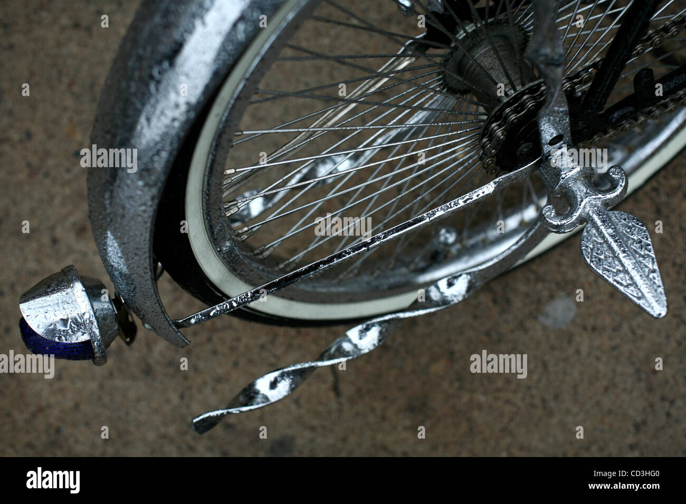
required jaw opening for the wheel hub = 64 mm
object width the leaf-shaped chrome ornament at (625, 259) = 42 mm
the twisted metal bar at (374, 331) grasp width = 20 mm
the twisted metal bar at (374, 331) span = 298 mm
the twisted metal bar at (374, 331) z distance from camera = 681 mm
